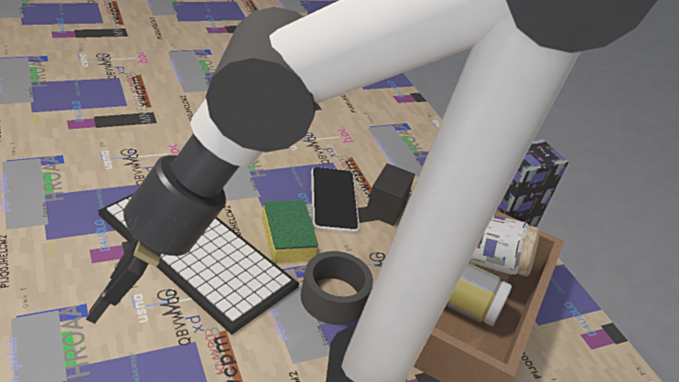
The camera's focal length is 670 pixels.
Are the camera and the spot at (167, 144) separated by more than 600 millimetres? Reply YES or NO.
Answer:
YES.
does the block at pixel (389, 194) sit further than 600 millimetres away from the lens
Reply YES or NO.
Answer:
YES.
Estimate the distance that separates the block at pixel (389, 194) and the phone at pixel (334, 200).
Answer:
102 millimetres.
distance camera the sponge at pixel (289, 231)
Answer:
1017 millimetres.
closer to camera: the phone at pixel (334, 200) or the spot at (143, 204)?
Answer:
The spot at (143, 204).
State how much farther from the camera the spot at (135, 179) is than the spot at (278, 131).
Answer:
573 millimetres.
